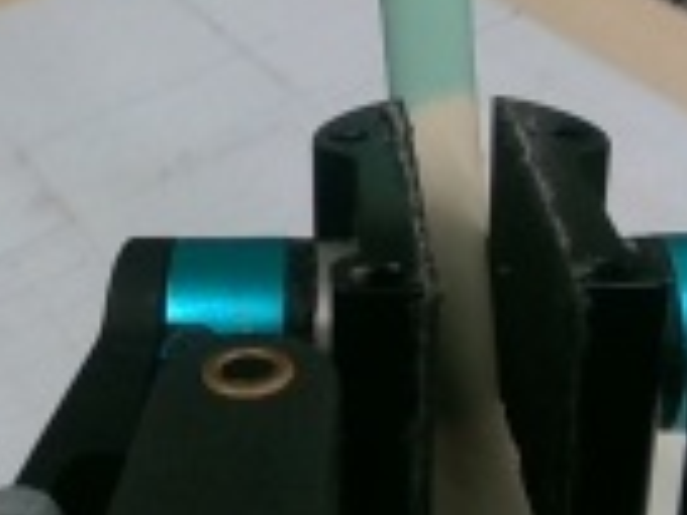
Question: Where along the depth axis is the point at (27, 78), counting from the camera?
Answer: Approximately 0.561 metres.

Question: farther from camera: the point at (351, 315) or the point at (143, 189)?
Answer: It would be the point at (143, 189).

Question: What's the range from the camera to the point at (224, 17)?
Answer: Approximately 0.589 metres.

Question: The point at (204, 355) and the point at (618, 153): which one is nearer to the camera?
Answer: It looks like the point at (204, 355) is nearer.

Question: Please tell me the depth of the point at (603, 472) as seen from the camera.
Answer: Close to 0.082 metres.

